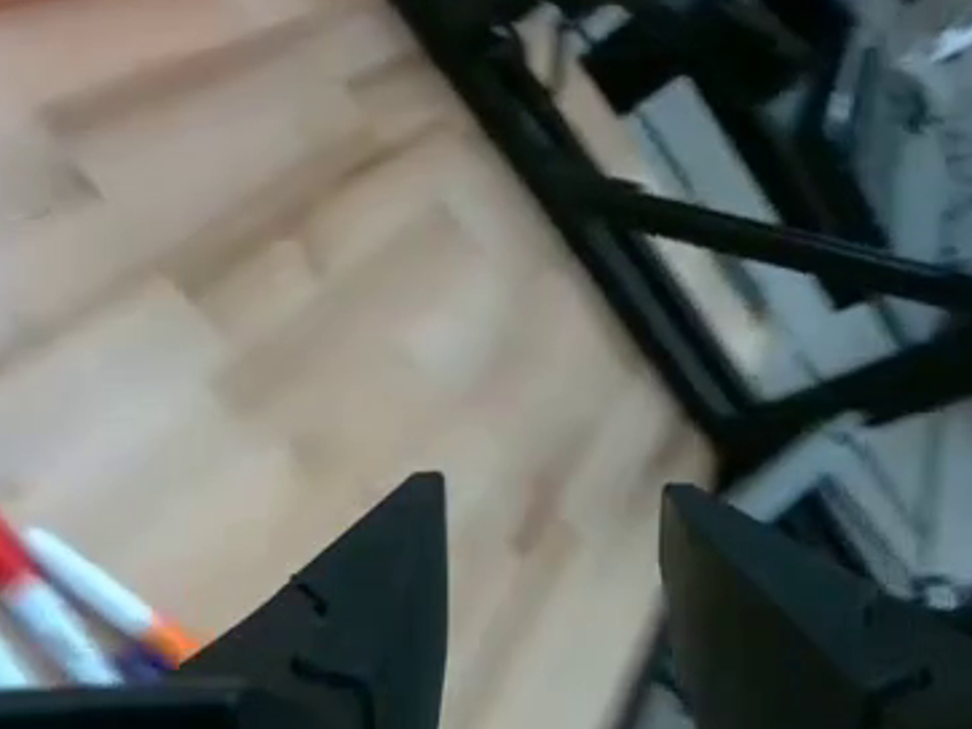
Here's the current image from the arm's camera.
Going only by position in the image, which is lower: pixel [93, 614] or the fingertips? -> pixel [93, 614]
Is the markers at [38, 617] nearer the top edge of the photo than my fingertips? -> no
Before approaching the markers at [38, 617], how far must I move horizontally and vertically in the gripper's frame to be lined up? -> left: 15.8cm, down: 11.9cm
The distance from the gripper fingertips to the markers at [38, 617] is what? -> 24.3cm
